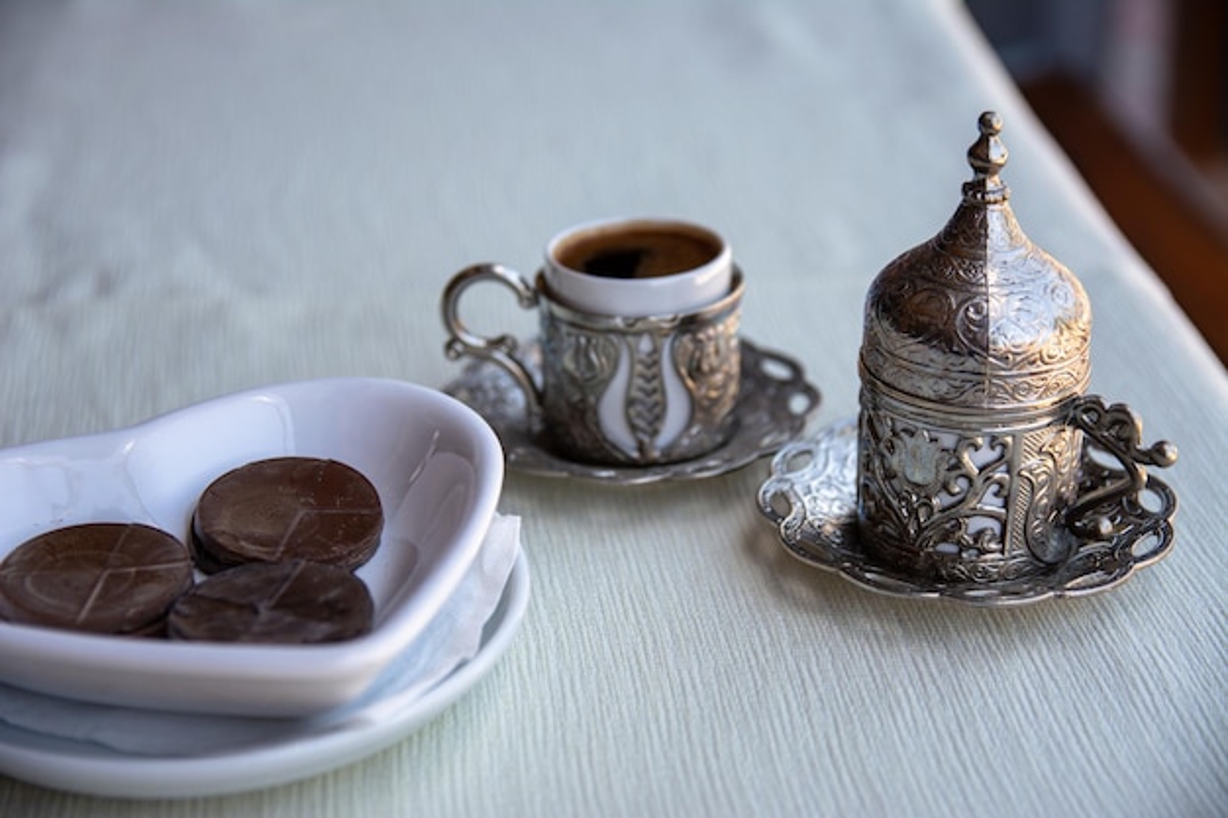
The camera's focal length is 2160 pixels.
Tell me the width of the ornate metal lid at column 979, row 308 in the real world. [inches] 2.4
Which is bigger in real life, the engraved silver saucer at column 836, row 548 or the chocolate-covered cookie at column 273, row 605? engraved silver saucer
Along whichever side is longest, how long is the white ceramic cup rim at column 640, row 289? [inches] 2.3
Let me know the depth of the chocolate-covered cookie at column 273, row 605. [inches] 21.0
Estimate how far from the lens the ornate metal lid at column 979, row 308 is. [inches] 22.6
